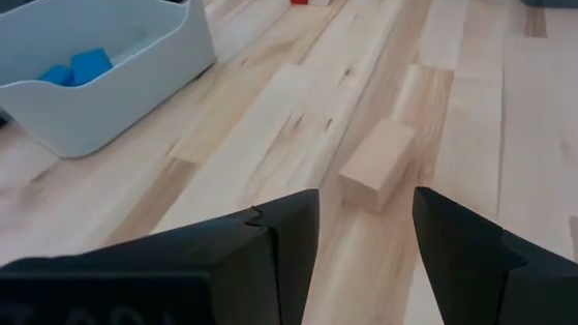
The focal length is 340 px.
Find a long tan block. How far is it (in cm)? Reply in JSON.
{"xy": [373, 169], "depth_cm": 21.8}
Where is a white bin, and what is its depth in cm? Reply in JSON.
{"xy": [109, 13], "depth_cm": 37.4}
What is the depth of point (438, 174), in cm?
24.6
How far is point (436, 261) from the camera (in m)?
0.09
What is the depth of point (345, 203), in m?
0.24
